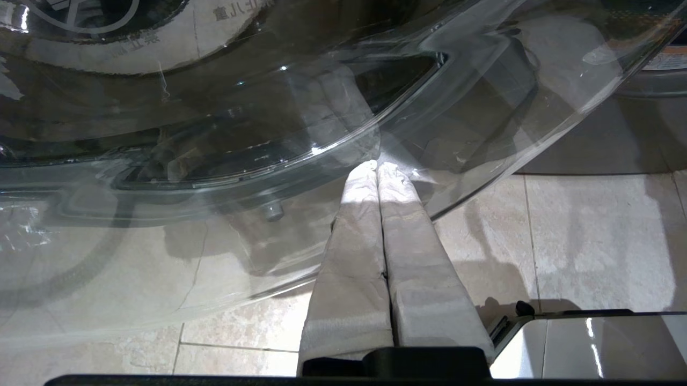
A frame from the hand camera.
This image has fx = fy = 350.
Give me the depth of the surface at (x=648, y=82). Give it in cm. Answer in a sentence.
The estimated depth of the surface at (x=648, y=82) from the camera is 48.8 centimeters.

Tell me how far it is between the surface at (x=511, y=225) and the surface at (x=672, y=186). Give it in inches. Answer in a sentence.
The straight-line distance between the surface at (x=511, y=225) and the surface at (x=672, y=186) is 15.2 inches.

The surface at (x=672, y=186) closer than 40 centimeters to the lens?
no

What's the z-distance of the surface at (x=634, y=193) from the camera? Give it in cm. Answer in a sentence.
The depth of the surface at (x=634, y=193) is 75.5 centimeters.

